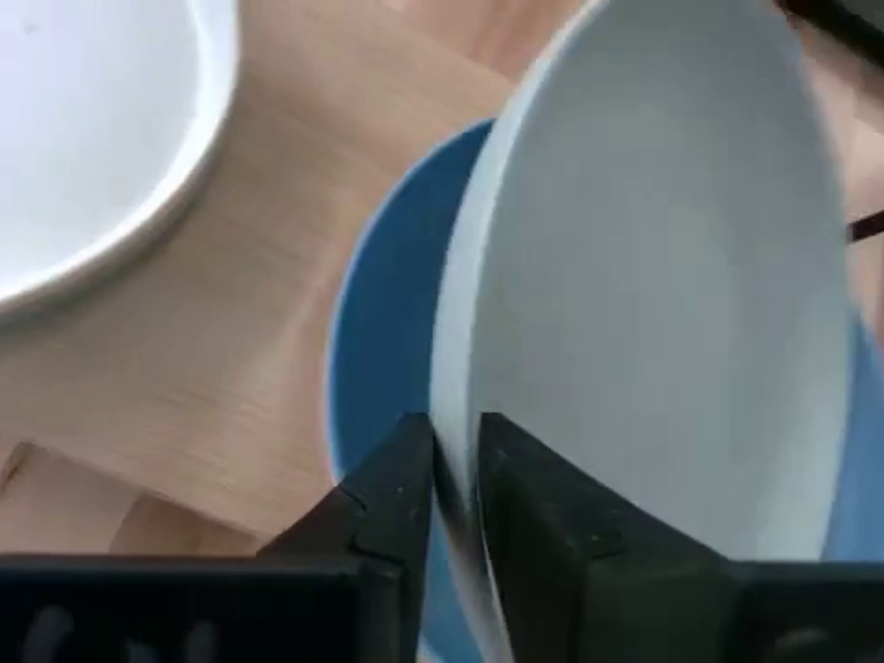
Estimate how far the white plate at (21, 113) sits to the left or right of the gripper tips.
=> It's 12.4 centimetres left.
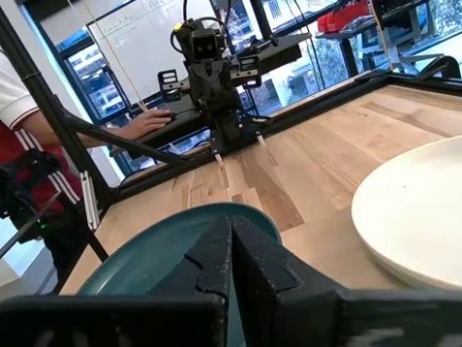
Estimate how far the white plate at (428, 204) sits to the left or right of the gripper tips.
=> It's 18.7 centimetres right.
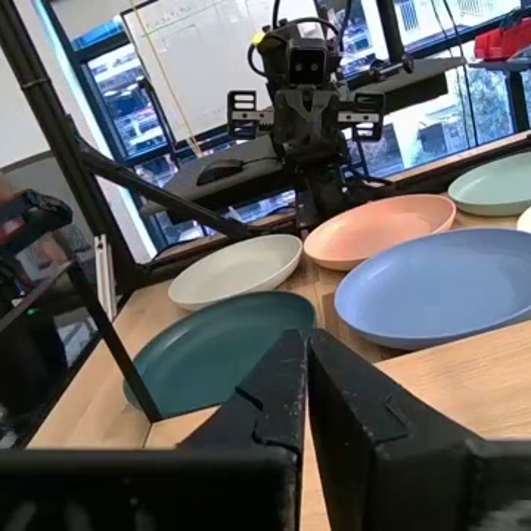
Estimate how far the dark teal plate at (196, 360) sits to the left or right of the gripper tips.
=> It's 7.8 centimetres left.
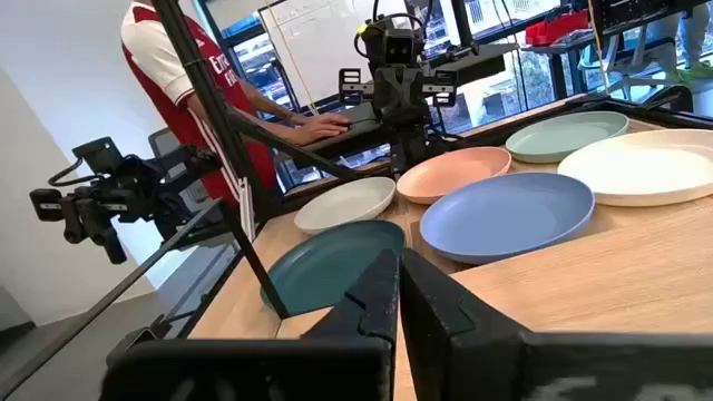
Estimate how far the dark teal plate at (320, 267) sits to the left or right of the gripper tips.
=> It's 7.2 centimetres left.
